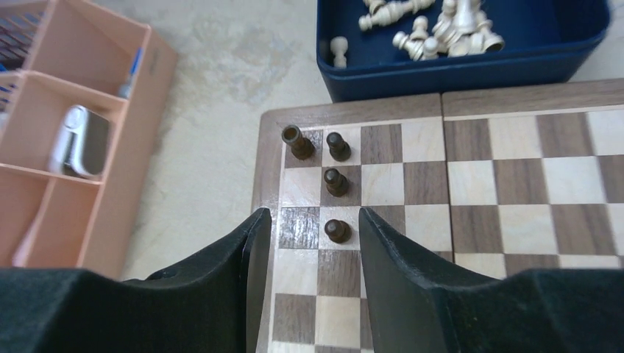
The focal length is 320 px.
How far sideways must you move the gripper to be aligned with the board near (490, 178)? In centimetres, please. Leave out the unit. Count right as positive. +11.5
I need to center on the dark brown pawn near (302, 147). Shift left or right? left
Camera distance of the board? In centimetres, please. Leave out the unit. 20.9
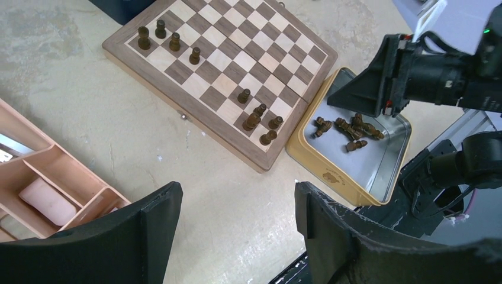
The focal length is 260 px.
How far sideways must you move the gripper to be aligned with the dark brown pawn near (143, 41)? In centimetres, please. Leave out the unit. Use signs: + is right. -14.4
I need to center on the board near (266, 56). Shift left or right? right
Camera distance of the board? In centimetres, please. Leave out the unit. 42.7
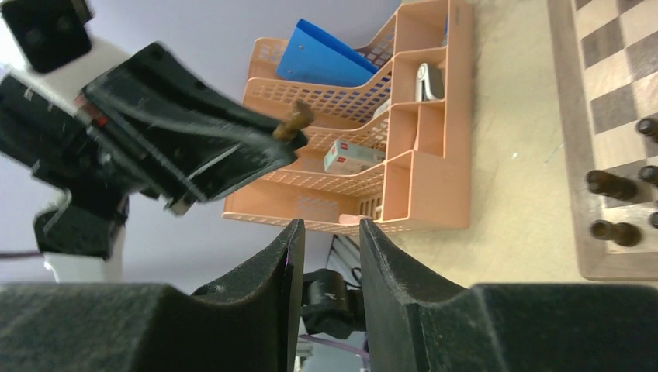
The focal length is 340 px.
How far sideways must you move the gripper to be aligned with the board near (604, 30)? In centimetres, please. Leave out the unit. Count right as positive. +22.3
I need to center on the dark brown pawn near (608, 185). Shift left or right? right
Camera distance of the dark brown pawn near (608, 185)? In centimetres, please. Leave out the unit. 22.7
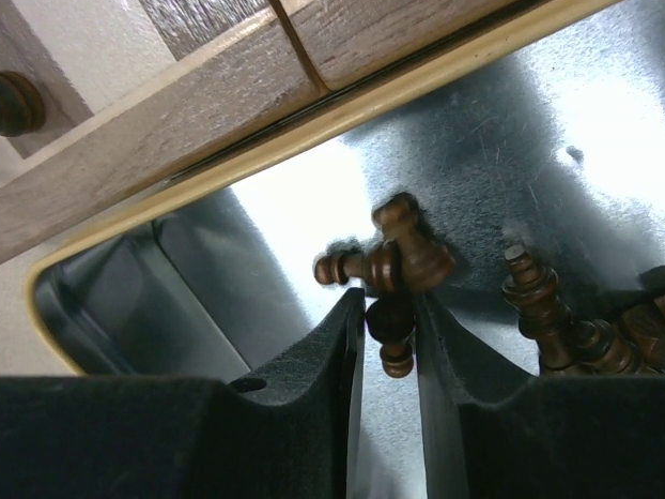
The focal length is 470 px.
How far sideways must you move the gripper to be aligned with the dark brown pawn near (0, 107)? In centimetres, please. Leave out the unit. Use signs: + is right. -9.4
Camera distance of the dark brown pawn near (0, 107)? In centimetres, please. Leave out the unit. 11.1
